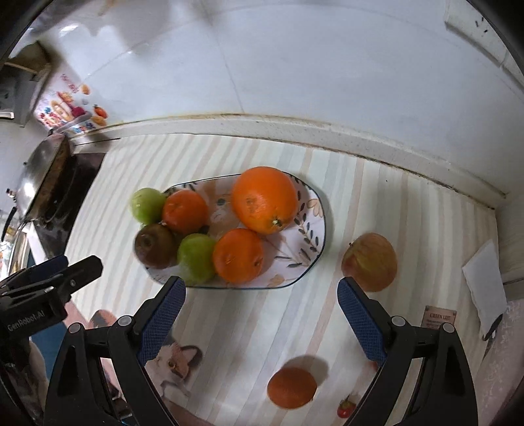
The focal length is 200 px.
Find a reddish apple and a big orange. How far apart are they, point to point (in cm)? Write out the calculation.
Reddish apple: at (369, 262), depth ≈ 18.0 cm
Big orange: at (264, 200), depth ≈ 20.5 cm
Difference in the image plane ≈ 12.2 cm
Depth difference = 20.5 - 18.0 = 2.5 cm
Total distance = sqrt(difference in the image plane^2 + depth difference^2) = sqrt(12.2^2 + 2.5^2) = 12.5 cm
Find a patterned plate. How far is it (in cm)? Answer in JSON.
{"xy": [309, 242], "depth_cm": 24.1}
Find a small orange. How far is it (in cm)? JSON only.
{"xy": [291, 387], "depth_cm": 15.9}
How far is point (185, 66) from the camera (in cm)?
22.7
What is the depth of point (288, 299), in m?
0.24
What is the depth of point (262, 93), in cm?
25.5
